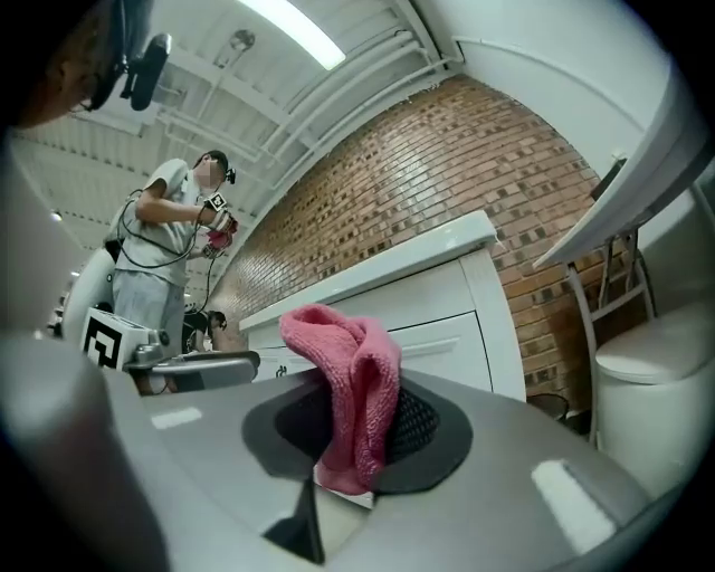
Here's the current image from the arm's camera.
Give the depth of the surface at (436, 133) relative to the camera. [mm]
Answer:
838 millimeters
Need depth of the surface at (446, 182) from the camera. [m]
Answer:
0.771 meters
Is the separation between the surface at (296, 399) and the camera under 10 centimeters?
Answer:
yes
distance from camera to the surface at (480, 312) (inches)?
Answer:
9.0 inches
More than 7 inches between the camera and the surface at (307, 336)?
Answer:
no
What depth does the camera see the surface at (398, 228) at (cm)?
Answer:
90.2 centimeters
